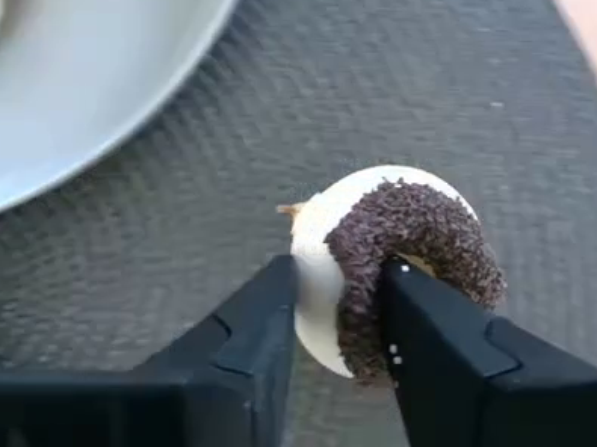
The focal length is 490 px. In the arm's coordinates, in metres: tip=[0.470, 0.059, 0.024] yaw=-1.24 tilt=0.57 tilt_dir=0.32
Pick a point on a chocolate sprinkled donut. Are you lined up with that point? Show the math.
Chocolate sprinkled donut: at (360, 245)
Spot straight below the gripper: (339, 279)
Gap right in the image ~ 0.003 m
Gap up in the image ~ 0.005 m
Image right, in the arm's axes = (cos(yaw), sin(yaw)) = (cos(-1.24), sin(-1.24)) = (0.325, -0.946)
Image up, in the arm's axes = (-sin(yaw), cos(yaw)) = (0.946, 0.325)
Move = gap right * image right + gap up * image up = 0.003 * (0.325, -0.946) + 0.005 * (0.946, 0.325) = (0.006, -0.001) m
Target = tip + move = (0.470, 0.059) + (0.006, -0.001) = (0.476, 0.058) m
Distance to move = sqrt(0.006**2 + (-0.001)**2) = 0.006 m
Lined up (within 0.02 m)? 0.006 < 0.02, so yes
